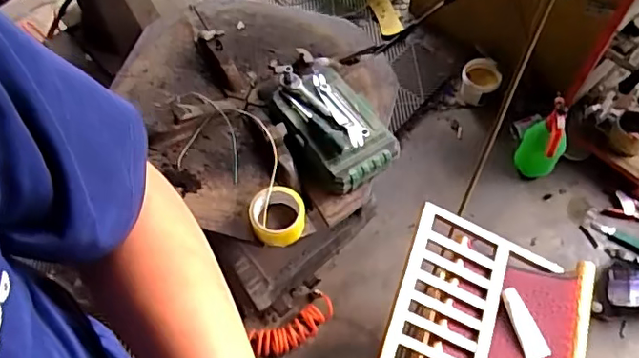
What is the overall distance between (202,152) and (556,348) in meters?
0.811

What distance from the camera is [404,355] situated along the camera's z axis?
1.129 meters

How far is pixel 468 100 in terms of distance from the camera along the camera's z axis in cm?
178.7

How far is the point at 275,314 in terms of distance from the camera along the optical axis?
1484mm

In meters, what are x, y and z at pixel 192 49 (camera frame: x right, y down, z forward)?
(-0.254, -0.259, 1.125)

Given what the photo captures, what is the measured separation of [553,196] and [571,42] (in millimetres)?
444

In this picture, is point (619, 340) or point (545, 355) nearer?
point (545, 355)

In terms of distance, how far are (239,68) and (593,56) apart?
0.966 m

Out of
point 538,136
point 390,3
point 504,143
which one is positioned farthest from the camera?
point 390,3

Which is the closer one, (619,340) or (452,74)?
(619,340)

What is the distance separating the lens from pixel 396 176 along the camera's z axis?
1.727 m

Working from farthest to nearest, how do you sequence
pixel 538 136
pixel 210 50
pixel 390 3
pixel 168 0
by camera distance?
pixel 390 3
pixel 538 136
pixel 168 0
pixel 210 50

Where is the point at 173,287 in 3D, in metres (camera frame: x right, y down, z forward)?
(-0.100, 0.074, 0.386)

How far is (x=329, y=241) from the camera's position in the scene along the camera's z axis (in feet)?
4.289

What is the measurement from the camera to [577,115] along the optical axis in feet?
5.473

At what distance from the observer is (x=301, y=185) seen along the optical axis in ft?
3.231

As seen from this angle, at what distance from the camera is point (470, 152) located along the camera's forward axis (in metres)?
1.743

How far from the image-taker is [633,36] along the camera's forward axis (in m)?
1.484

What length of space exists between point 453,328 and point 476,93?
0.840 m

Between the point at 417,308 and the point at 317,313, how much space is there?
0.392m

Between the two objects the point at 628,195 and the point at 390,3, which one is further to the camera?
the point at 390,3

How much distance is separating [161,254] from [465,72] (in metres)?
1.528

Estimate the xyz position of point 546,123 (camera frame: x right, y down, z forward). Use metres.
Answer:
(0.623, -0.153, 1.545)
